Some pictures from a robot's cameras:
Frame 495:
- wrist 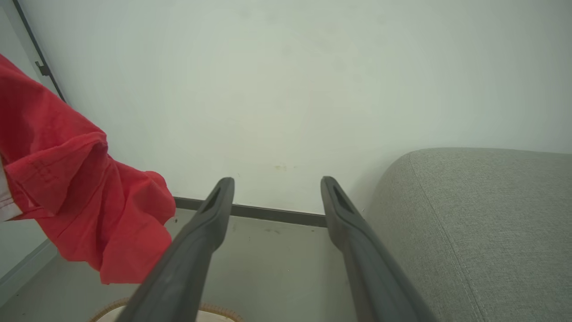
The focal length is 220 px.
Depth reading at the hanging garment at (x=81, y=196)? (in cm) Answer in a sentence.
The depth is 17.4 cm.
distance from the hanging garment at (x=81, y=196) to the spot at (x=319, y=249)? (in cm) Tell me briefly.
Approximately 56.5 cm.
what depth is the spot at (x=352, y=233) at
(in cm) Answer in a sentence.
That's 8.1 cm.
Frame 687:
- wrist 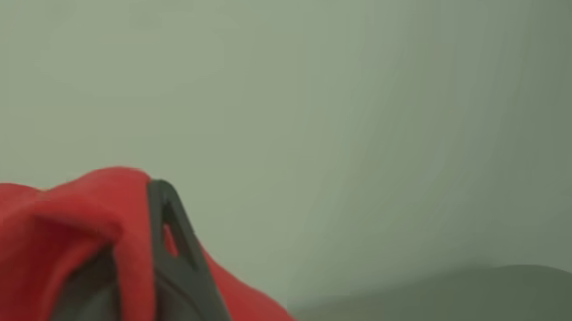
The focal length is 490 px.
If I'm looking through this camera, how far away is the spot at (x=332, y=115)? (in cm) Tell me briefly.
Around 48.8 cm.
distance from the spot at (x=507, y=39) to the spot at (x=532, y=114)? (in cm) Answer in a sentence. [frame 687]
My estimate is 11.3 cm.
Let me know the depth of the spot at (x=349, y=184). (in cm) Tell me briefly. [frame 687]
Approximately 53.0 cm.
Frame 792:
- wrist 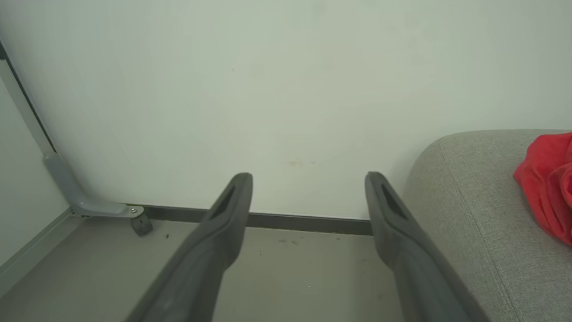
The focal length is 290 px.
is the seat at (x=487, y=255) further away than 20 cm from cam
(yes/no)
yes
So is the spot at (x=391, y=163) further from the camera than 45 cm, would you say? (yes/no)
yes
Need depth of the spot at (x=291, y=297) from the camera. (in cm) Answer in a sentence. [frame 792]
The spot at (x=291, y=297) sits about 60.8 cm away.
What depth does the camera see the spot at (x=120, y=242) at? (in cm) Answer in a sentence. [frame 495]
I'd say 18.8 cm.
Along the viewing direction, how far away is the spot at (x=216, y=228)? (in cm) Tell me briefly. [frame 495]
9.2 cm or so.
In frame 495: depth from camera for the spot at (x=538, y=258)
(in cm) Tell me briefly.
Estimated at 21.2 cm.
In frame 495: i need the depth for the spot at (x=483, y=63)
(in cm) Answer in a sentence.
It's about 39.0 cm away.
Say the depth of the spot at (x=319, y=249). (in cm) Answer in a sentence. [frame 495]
It's roughly 64.1 cm from the lens.
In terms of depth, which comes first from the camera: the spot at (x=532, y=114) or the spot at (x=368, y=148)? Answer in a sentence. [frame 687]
That would be the spot at (x=368, y=148).
